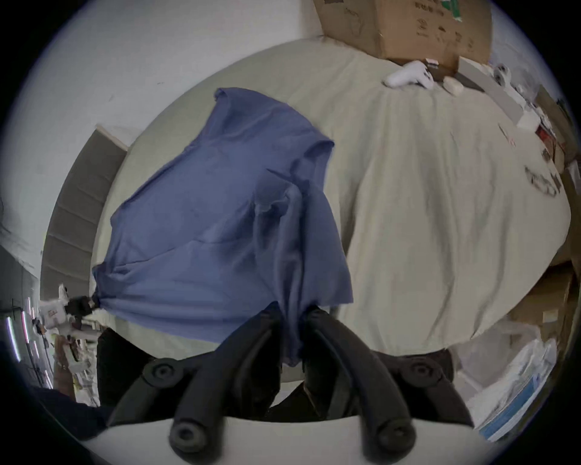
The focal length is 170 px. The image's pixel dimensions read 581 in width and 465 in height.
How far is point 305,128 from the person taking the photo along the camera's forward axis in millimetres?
214

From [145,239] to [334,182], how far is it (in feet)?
1.097

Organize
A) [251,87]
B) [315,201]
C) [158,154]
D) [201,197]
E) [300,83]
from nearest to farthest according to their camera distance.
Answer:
[315,201], [201,197], [300,83], [251,87], [158,154]

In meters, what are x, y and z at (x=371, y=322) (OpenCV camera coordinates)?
(0.070, 0.077, 0.125)

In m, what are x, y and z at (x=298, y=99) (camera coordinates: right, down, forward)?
(0.015, -0.244, 0.252)

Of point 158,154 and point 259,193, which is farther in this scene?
point 158,154

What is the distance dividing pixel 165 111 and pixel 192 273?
106.5cm

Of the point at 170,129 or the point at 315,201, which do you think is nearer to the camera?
the point at 315,201

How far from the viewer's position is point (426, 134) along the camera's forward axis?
0.159 meters

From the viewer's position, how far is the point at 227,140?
253 millimetres

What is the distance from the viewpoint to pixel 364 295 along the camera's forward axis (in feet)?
0.438

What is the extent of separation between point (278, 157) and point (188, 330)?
0.843 feet

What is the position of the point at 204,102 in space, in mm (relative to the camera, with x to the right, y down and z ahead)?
(-283, -430, 411)

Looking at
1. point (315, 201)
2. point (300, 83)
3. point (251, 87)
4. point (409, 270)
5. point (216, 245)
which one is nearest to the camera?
point (409, 270)

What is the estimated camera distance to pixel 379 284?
13.3 centimetres

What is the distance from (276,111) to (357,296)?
290 mm

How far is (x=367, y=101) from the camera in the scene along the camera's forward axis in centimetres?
20.5

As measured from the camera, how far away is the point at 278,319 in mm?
82

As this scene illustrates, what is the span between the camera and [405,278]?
0.415 ft

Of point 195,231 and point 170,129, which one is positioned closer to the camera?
point 195,231

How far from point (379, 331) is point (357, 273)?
5.6 centimetres

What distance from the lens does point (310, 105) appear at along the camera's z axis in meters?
0.236

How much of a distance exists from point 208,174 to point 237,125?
0.104m
